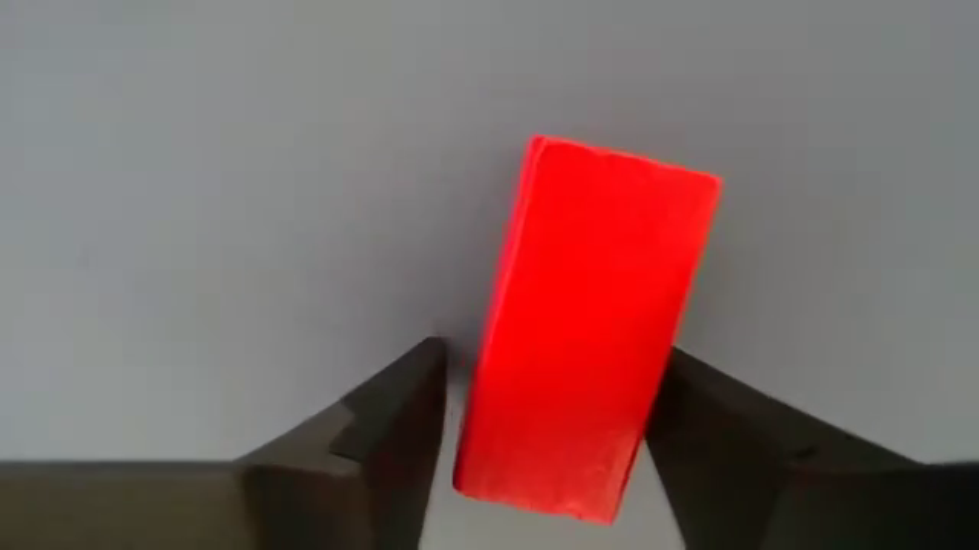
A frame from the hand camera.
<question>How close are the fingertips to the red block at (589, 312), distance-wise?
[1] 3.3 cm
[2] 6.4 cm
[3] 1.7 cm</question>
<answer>[1]</answer>
